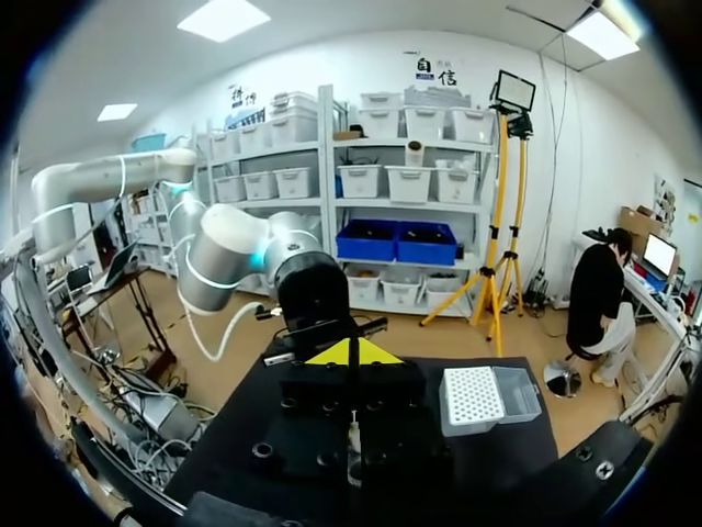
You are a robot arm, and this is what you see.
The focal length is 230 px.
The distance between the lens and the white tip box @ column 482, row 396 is 31.2 centimeters.
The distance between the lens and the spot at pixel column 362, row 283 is 180.8 centimeters.
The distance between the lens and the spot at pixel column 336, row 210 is 163.1 centimeters.
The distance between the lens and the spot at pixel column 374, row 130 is 141.6 centimeters.
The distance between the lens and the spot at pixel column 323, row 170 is 152.6 centimeters.
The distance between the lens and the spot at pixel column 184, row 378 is 112.8 centimeters.
